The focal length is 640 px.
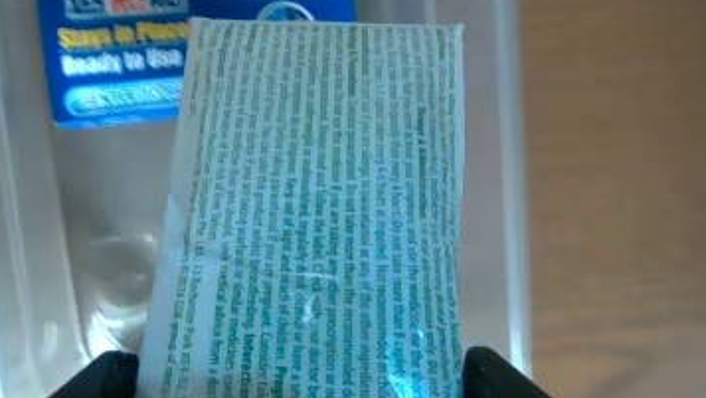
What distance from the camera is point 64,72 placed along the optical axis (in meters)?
0.186

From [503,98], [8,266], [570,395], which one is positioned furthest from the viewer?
[570,395]

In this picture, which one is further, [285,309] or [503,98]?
[503,98]

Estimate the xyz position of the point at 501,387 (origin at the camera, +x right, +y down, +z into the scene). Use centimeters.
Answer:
(1.8, 2.3, 8.3)

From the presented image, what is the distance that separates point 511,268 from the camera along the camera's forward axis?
0.950 ft

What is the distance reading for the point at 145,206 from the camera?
232mm

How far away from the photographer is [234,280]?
0.277ft

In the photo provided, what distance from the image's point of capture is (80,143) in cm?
22.1

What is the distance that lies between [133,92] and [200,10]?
0.033 m

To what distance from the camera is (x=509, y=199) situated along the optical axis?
0.284 metres

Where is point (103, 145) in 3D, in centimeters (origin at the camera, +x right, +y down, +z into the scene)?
(-9.0, -1.9, 22.4)

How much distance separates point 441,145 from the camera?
0.312 feet

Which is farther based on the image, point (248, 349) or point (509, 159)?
point (509, 159)

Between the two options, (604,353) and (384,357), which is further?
(604,353)

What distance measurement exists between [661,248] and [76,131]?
26.2cm

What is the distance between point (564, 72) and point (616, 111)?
1.25 inches

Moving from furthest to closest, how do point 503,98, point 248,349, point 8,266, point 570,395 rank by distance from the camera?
point 570,395 > point 503,98 > point 8,266 > point 248,349

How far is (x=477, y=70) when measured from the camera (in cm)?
27.0

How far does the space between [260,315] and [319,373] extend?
1.0 cm

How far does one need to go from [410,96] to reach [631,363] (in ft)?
0.880

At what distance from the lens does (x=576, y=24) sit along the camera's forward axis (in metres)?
0.282

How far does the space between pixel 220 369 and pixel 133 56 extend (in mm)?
139

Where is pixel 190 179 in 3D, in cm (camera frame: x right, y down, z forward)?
(-2.3, -0.3, 8.9)
